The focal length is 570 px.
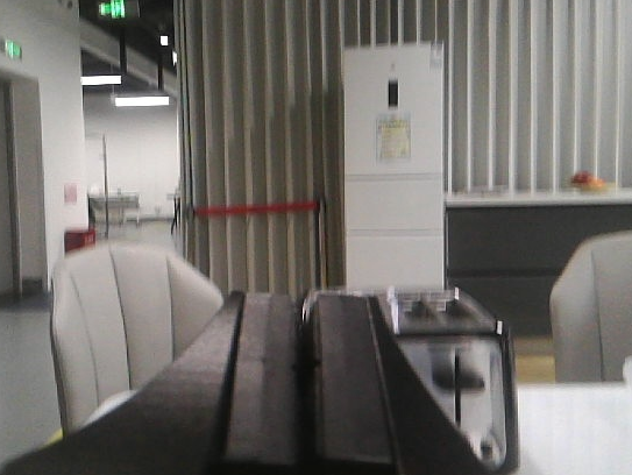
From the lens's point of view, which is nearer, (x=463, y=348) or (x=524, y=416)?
(x=463, y=348)

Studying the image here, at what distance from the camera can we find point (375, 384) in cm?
8.7

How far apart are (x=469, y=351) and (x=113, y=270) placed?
113.0 cm

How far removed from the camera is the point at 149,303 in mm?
1577

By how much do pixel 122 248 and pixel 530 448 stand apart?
118.1 cm

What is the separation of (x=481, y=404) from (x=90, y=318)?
3.529ft

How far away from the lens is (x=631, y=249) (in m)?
1.670

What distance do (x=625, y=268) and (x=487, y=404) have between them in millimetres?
1224

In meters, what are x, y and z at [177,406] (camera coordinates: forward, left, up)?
(0.078, 0.019, -0.023)

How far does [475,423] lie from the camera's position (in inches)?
25.90

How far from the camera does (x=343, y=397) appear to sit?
84mm

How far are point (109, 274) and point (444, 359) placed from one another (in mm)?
1106

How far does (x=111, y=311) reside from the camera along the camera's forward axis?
4.874 ft

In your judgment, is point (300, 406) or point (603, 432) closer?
point (300, 406)

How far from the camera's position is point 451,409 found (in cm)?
65.9

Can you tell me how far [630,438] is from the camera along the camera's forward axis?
30.26 inches

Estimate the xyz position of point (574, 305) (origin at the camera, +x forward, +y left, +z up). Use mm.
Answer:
(1633, -721, -188)

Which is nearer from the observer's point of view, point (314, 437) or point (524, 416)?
point (314, 437)

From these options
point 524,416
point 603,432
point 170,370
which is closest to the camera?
point 170,370

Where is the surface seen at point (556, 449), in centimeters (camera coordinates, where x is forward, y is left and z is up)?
(74.2, -30.1, -26.4)

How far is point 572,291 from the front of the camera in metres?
1.638

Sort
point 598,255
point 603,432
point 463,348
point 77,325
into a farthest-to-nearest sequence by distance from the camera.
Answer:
1. point 598,255
2. point 77,325
3. point 603,432
4. point 463,348

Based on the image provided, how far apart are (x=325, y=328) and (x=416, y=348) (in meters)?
0.577
